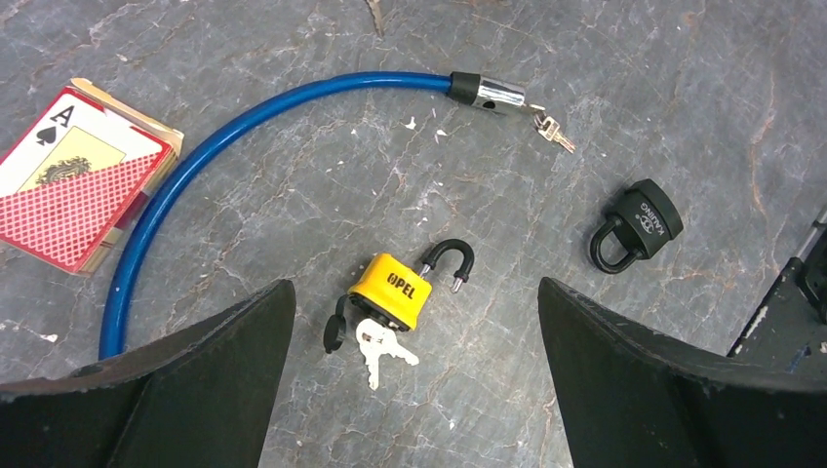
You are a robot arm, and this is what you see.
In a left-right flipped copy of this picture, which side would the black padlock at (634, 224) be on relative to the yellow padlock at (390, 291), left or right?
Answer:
left
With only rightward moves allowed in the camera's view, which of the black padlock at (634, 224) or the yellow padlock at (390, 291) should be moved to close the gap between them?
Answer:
the yellow padlock
